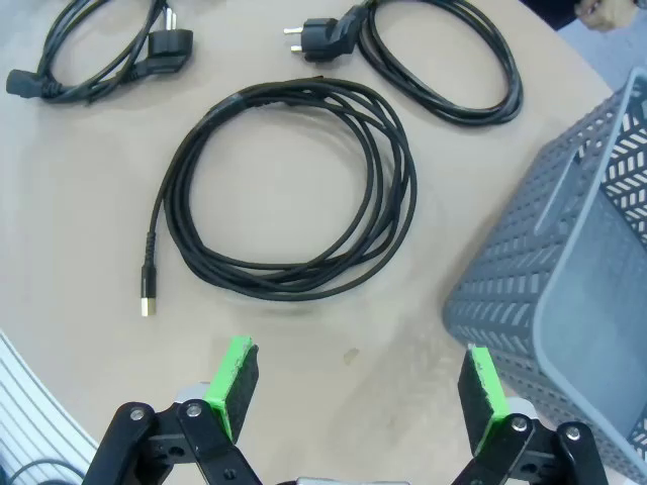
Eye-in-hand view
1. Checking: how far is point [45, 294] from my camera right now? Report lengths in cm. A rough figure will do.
22
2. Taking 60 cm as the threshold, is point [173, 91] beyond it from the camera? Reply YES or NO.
NO
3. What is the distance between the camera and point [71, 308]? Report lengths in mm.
225
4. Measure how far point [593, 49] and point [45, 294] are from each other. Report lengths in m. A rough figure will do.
2.21
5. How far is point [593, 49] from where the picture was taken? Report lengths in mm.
1330
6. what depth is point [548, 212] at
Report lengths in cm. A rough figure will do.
18
